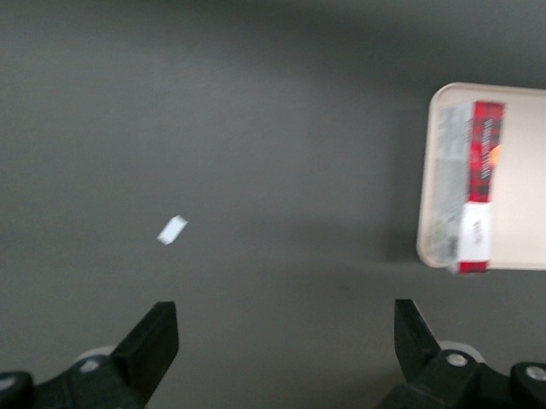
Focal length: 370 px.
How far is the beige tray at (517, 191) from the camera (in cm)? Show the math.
Physical size ≈ 27.0 cm
Edge pixels: (515, 268), (521, 88)
Size in the image = sqrt((521 - 515)^2 + (268 - 88)^2) = 180 px
Depth = focal length * physical size / size in the image = 370 * 27.0 / 180 = 55.5 cm
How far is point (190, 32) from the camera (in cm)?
49.0
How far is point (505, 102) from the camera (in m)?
0.544
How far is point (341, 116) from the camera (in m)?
0.521
